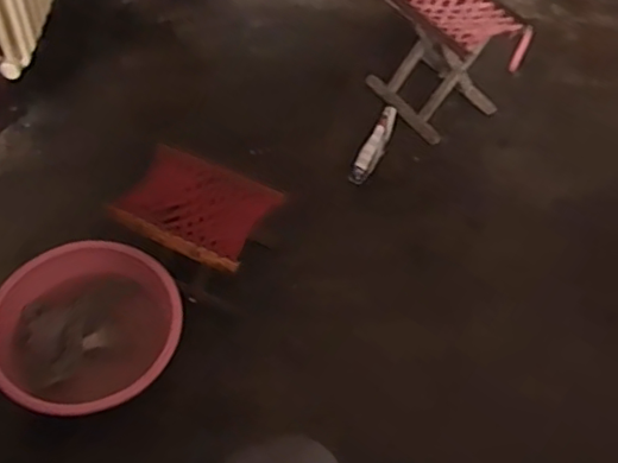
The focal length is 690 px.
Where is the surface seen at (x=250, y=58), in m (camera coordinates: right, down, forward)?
(-0.168, -0.493, 1.970)

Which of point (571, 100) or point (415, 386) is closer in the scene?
point (415, 386)

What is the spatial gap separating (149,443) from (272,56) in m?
1.122

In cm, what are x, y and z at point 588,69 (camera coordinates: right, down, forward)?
(82.1, -47.6, 203.2)

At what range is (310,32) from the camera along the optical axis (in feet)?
6.859

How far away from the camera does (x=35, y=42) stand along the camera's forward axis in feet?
5.551

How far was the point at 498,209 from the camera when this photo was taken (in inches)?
67.02

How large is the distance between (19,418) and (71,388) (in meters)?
0.101

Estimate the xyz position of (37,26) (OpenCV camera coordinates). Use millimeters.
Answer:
(-672, -507, 1708)

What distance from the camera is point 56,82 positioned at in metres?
1.719

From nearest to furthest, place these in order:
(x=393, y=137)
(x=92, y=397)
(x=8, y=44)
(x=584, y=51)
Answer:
(x=92, y=397), (x=8, y=44), (x=393, y=137), (x=584, y=51)

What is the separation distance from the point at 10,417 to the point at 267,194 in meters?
0.632

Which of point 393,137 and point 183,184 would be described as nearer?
point 183,184

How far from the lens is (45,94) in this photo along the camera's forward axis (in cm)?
172.6

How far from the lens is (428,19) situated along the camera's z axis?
1673mm

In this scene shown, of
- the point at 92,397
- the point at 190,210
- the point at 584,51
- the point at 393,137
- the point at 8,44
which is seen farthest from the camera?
the point at 584,51

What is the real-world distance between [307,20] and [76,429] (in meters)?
1.332

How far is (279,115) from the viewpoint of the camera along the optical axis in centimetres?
181.7

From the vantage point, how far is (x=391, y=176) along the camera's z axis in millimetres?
1736

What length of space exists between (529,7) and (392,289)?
3.692ft

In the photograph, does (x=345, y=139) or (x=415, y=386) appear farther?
(x=345, y=139)

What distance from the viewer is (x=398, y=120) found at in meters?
1.848

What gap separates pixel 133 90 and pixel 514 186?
0.990m
